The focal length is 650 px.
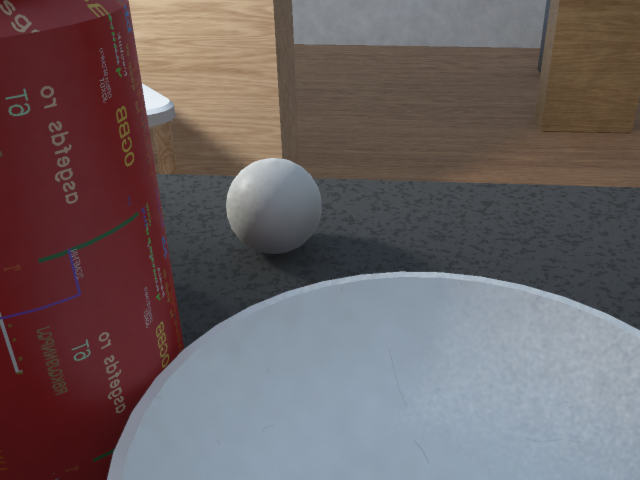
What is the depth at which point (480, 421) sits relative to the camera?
6.80 inches

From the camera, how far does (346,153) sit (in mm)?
2052

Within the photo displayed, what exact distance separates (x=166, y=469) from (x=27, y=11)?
96 mm

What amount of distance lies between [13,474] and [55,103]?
83 mm

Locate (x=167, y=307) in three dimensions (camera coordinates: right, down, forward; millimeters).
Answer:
(-37, 17, 160)

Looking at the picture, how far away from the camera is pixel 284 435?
0.168m

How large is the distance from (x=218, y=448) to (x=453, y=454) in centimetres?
5.8

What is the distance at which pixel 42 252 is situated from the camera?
0.124m

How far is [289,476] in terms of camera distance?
15.8cm

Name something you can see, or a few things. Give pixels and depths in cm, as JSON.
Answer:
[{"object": "ball", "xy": [273, 205], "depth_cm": 23.9}]

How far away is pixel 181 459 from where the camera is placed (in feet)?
0.486

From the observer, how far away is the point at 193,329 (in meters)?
0.219

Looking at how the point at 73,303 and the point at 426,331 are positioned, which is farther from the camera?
the point at 426,331

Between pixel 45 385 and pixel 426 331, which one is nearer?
pixel 45 385

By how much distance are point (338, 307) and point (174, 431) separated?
0.061m

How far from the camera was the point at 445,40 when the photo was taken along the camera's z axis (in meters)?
3.305

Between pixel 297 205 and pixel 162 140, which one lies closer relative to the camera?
pixel 297 205

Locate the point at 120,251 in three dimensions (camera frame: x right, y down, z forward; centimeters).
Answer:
(-4.2, 0.2, 13.7)
